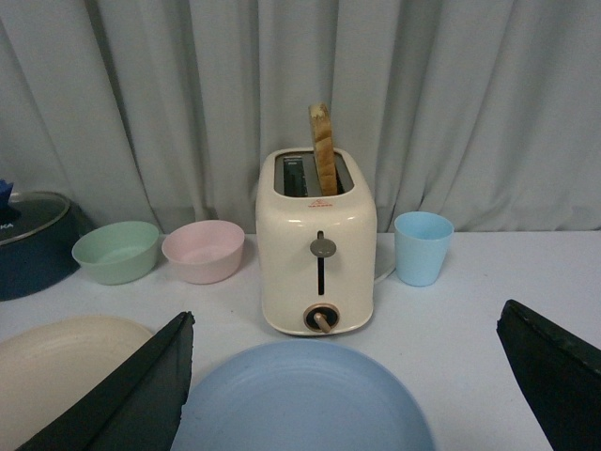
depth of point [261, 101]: 49 centimetres
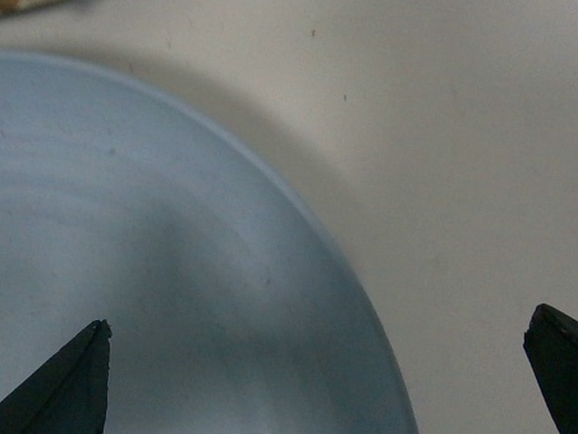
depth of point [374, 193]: 15 centimetres
